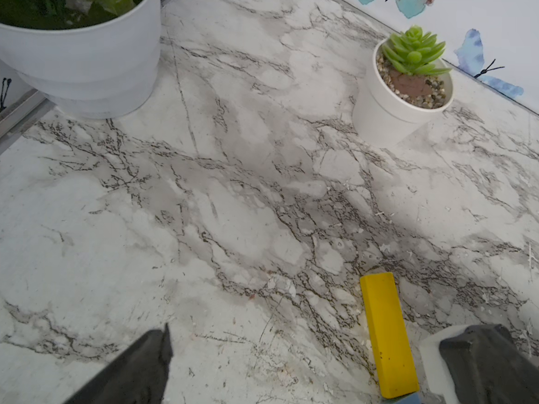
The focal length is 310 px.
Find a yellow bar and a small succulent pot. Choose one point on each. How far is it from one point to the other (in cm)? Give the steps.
Yellow bar: at (397, 373), depth: about 25.7 cm
Small succulent pot: at (388, 117), depth: about 31.6 cm
Offset in the image plane: about 20.8 cm
Depth offset = 31.6 - 25.7 = 5.9 cm
Distance = sqrt(offset in the image plane^2 + depth offset^2) = sqrt(20.8^2 + 5.9^2) = 21.6 cm
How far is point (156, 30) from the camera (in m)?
0.255
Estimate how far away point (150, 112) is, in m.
0.308
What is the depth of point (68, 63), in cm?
21.1
